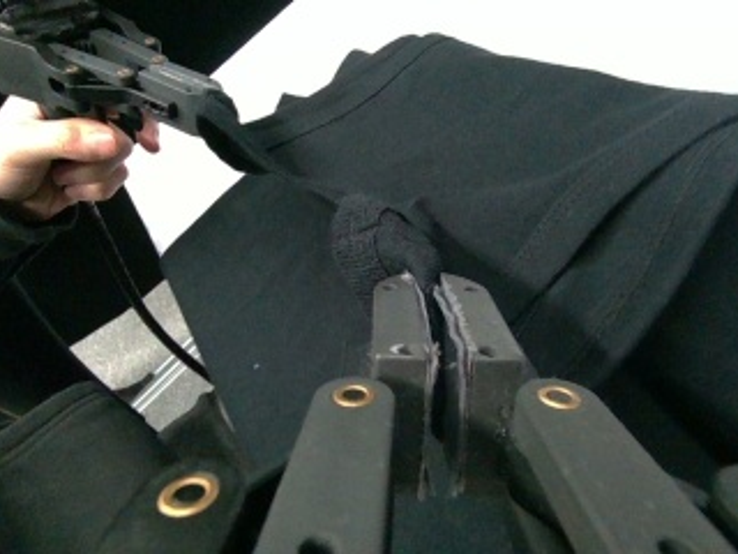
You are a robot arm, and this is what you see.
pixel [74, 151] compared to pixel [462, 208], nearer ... Pixel [462, 208]
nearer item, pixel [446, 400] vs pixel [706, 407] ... Pixel [446, 400]
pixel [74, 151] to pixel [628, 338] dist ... 277 millimeters
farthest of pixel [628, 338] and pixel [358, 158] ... Pixel [358, 158]
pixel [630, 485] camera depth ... 52 millimeters
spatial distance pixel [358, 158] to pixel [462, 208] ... 79 millimeters
